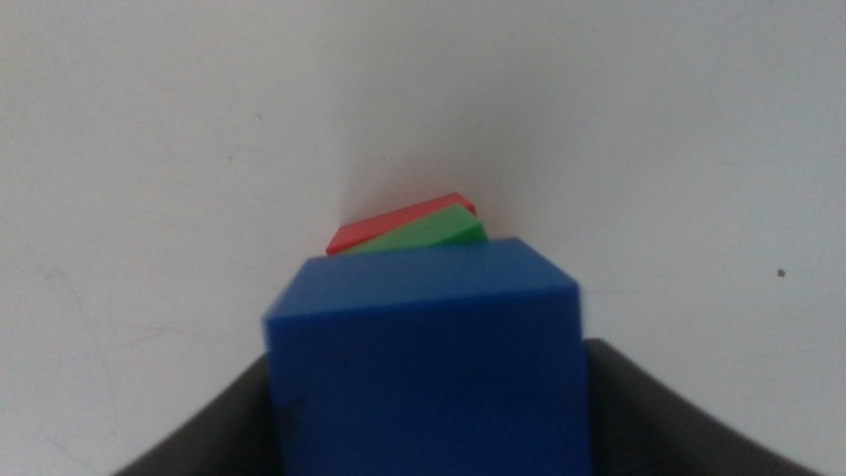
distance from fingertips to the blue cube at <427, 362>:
0.02 meters.
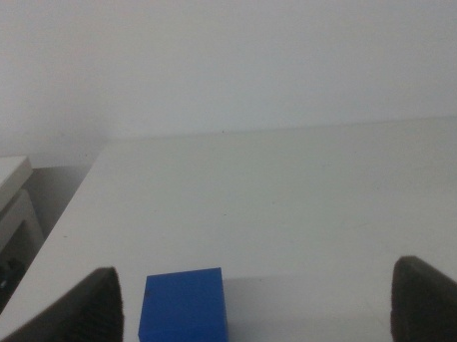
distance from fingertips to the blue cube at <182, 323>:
0.17 meters.
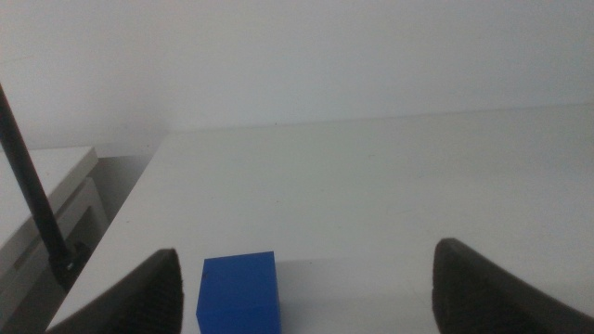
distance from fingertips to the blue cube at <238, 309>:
0.16 meters.
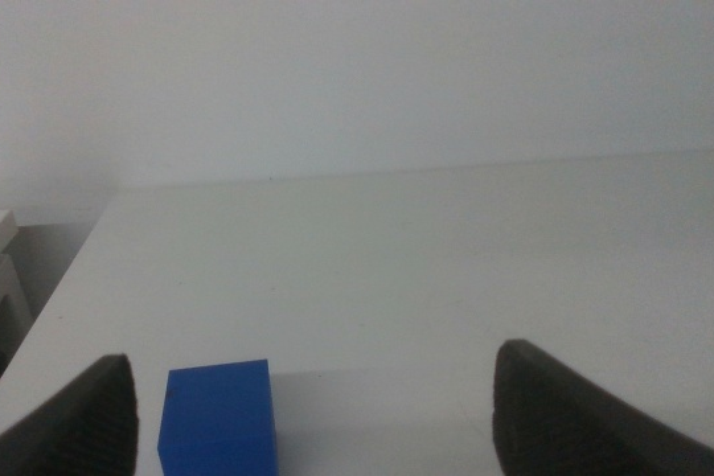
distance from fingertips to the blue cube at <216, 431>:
0.17 meters.
